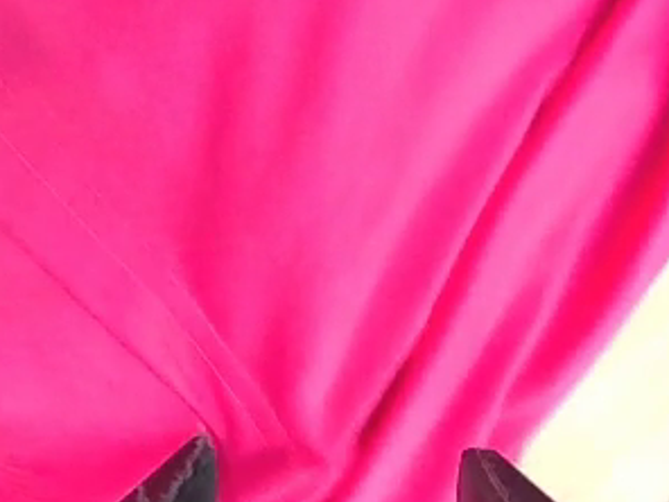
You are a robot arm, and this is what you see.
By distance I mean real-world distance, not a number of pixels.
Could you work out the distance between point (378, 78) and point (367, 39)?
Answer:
1.1 centimeters
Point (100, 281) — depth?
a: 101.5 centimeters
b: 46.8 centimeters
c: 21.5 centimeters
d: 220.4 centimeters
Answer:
c: 21.5 centimeters
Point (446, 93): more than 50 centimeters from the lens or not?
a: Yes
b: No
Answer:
b: No
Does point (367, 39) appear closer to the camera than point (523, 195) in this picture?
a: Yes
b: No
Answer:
a: Yes
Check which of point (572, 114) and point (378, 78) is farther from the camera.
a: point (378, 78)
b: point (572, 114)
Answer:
b: point (572, 114)
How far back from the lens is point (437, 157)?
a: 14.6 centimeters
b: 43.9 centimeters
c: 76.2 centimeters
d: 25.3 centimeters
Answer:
d: 25.3 centimeters
